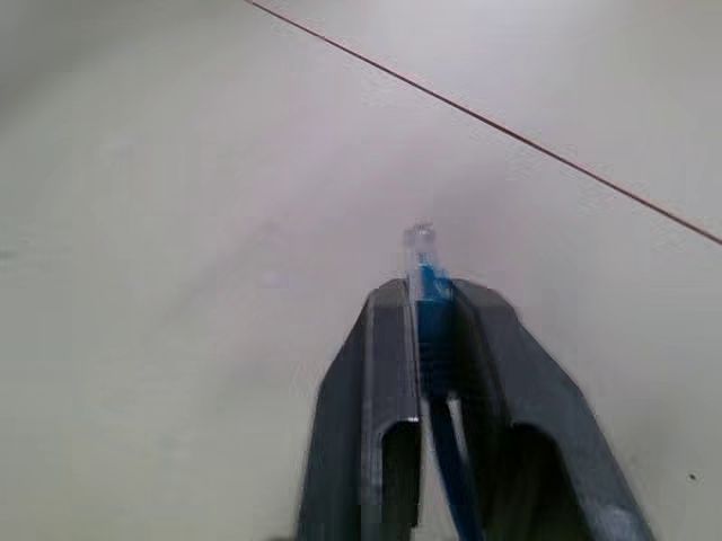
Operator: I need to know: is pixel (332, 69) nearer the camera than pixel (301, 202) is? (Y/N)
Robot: N
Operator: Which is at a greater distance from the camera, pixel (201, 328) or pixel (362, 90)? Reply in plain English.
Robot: That's pixel (362, 90).
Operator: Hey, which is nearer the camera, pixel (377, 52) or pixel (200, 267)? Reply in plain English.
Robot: Pixel (200, 267), it seems.
